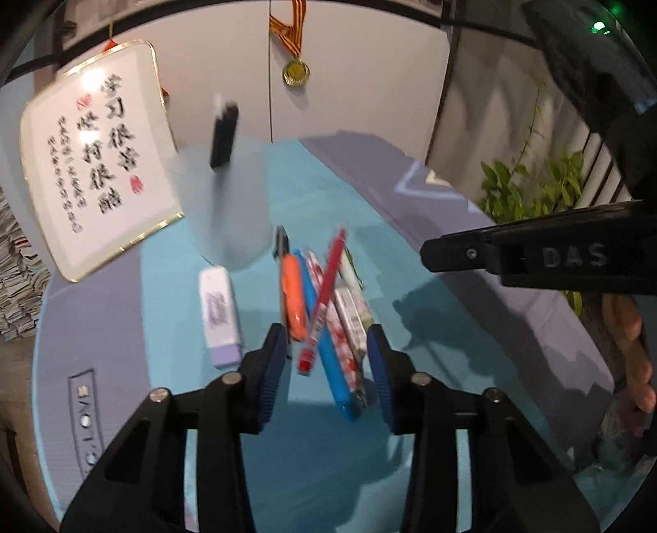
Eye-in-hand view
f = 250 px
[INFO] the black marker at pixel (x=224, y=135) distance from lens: 12.0 centimetres
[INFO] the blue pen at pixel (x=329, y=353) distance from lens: 15.8 centimetres
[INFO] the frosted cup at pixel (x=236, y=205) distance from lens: 16.5 centimetres
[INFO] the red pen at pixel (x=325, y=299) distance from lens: 17.8 centimetres
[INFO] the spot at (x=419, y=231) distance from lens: 25.5 centimetres
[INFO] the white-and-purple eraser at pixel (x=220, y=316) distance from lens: 15.9 centimetres
